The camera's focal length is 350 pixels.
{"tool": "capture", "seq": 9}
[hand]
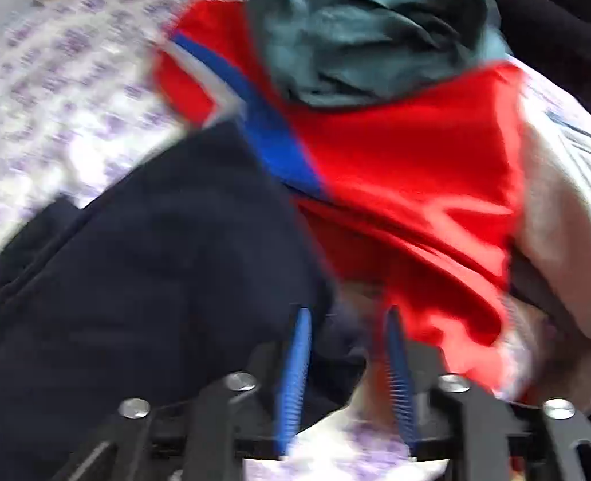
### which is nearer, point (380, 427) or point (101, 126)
Point (380, 427)

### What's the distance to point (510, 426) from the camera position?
2.3 inches

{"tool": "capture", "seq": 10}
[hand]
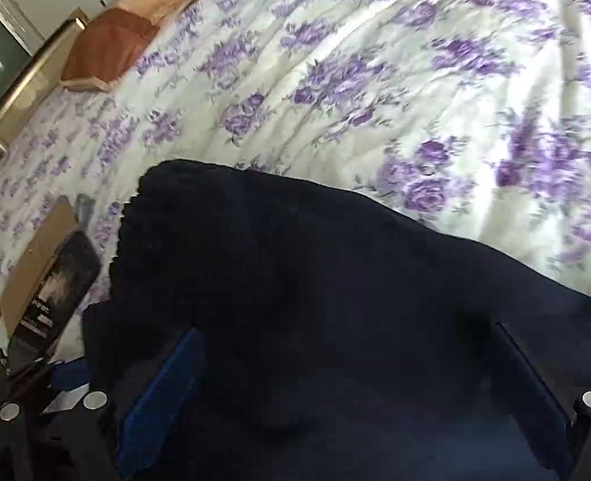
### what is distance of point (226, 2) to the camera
15.7 inches

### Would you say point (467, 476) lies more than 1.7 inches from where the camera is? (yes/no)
Yes

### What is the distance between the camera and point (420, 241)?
4.8 inches

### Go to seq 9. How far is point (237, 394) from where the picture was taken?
3.0 inches

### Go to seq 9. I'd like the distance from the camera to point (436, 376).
3.1 inches

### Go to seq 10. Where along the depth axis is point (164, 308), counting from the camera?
5.7 inches

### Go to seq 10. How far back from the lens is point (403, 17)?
9.1 inches

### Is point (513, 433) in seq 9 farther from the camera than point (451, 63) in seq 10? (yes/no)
No

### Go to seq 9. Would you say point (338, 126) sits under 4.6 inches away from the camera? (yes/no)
No

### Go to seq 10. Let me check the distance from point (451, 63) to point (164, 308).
8.4 inches

